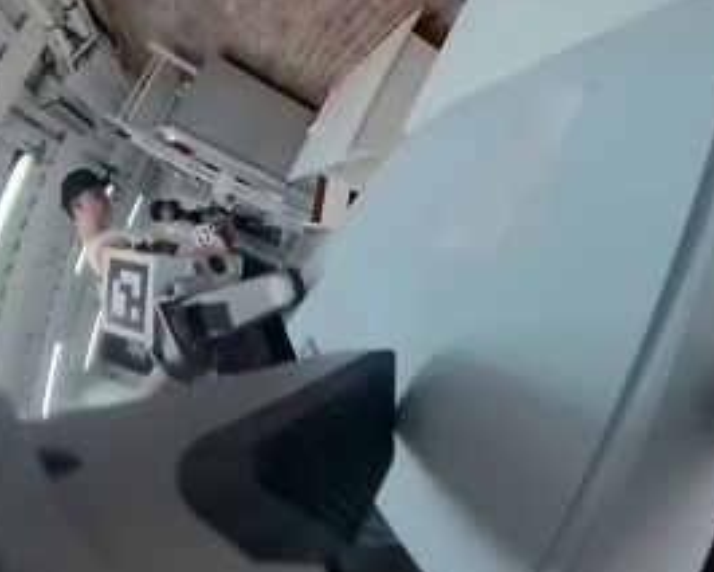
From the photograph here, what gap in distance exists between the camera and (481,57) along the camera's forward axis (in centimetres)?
55.3

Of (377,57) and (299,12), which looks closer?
(377,57)

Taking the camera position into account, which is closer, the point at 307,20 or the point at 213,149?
the point at 307,20

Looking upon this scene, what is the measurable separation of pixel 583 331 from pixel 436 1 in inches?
59.02

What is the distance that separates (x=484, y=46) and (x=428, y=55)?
85.6 cm

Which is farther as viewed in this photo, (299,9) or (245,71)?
(245,71)

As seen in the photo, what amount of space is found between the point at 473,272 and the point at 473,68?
57.9 centimetres

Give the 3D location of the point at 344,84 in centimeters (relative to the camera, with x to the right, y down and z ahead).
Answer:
(-11.5, -94.6, 190.6)

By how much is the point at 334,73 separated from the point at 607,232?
7.800 feet

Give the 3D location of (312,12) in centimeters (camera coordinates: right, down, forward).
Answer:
(-29.1, -115.6, 164.1)

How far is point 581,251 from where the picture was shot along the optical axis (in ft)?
0.256

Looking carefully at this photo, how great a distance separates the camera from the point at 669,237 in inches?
2.31

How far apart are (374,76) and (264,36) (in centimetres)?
108.8

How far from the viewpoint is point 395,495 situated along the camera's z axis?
10.3cm

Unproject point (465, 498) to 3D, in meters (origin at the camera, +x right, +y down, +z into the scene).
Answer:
(0.018, 0.043, 0.082)

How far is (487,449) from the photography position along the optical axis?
0.265ft

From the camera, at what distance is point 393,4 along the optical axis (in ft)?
4.339

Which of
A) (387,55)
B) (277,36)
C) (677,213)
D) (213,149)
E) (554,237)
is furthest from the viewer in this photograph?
(213,149)

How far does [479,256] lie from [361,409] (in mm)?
47

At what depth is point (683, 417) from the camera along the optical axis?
0.189 ft

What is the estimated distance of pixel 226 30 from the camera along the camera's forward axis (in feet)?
7.307

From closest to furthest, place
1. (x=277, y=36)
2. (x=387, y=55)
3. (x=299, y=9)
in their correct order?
(x=387, y=55), (x=299, y=9), (x=277, y=36)

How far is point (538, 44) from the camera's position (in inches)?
16.17
